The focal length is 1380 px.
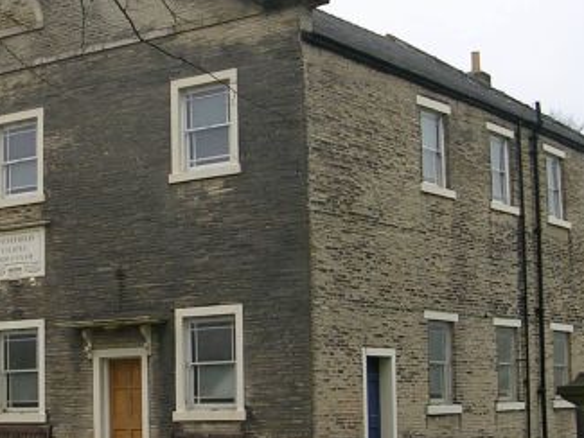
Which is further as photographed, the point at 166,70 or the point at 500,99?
the point at 500,99

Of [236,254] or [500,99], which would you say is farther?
[500,99]

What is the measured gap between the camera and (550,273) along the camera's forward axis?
104 feet

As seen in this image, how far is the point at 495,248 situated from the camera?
29.0 meters

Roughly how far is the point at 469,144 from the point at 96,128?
7.80m

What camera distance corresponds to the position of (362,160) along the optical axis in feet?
80.0

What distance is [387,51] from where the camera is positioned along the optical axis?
28258 millimetres

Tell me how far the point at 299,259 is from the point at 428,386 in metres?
4.73

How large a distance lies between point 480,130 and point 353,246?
6317 millimetres

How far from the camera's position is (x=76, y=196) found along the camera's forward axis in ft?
84.7

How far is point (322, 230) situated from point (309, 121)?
183cm

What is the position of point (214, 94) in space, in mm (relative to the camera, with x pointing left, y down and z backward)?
(1354, -2188, -24119)

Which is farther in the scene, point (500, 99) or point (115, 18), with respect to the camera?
point (500, 99)

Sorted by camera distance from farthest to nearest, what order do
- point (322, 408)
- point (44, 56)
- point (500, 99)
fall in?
point (500, 99), point (44, 56), point (322, 408)

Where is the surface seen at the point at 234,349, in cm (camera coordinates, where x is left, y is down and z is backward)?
(98, 221, -2337)

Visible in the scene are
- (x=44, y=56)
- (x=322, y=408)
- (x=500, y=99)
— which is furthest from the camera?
(x=500, y=99)

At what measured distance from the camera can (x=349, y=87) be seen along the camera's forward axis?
24.3 meters

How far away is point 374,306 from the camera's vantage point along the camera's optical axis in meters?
24.3

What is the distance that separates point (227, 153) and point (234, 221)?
1.30 metres

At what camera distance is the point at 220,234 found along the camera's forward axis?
23687mm

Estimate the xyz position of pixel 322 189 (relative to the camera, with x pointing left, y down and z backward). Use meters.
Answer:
(-0.51, -0.50, -23.10)

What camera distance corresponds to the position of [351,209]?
23878 millimetres

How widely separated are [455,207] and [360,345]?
16.2 feet
